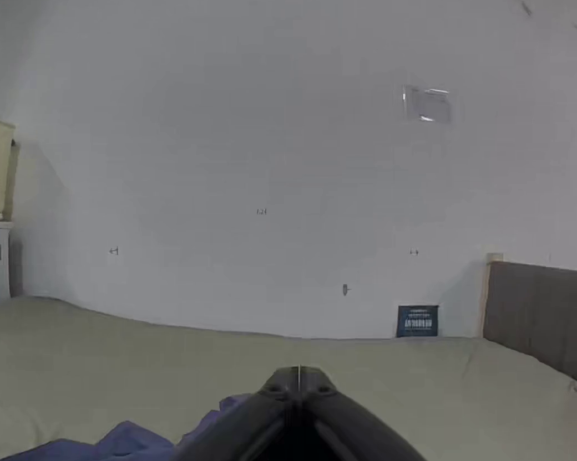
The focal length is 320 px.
* **Euclidean the spot at pixel (72, 332)–the spot at pixel (197, 197) (cm):** 68.7
* **distance from camera to the spot at pixel (72, 332) (cm):** 85.9
* **the spot at pixel (538, 131) range from camera (cm):** 117.4
